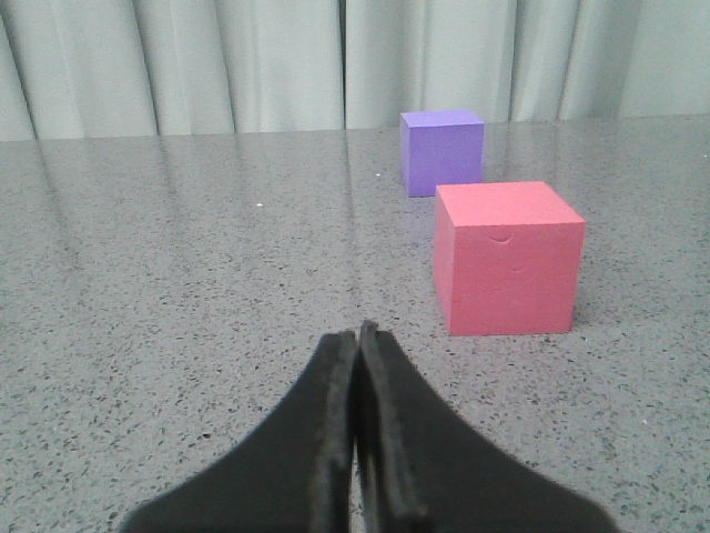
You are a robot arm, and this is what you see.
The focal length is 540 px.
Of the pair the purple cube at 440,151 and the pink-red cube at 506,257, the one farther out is the purple cube.
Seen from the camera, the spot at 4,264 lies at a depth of 14 inches.
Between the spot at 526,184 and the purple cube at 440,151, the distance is 6 inches.
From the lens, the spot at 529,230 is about 10 inches away.
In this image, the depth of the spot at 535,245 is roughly 10 inches.
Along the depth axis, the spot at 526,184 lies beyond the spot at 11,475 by 4 inches.
